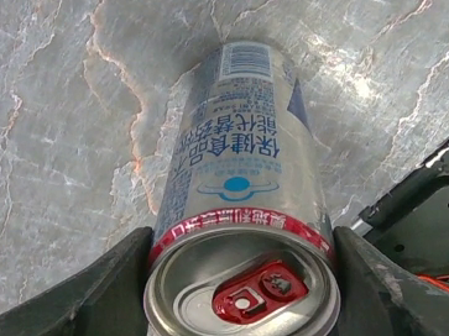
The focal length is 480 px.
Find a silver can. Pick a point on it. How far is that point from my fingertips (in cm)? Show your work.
Where the fingertips would meet: pixel (242, 232), depth ≈ 14.9 cm
Silver can: pixel (240, 293), depth ≈ 12.3 cm
Ahead = object depth - fingertip depth = 12.3 - 14.9 = -2.6 cm
Right of the fingertips ≈ 0.0 cm
Down from the fingertips ≈ 1.2 cm
Total distance = √(ahead² + right² + down²) = √((-2.6)² + 0.0² + 1.2²) = 2.9 cm
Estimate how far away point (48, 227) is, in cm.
28.1
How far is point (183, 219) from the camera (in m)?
0.124
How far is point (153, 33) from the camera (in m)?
0.219
